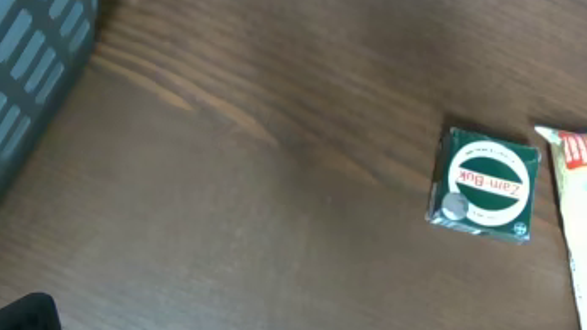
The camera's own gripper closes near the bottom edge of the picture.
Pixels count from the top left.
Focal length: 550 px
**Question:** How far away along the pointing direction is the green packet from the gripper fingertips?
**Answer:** 24cm

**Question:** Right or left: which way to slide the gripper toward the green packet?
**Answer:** Right

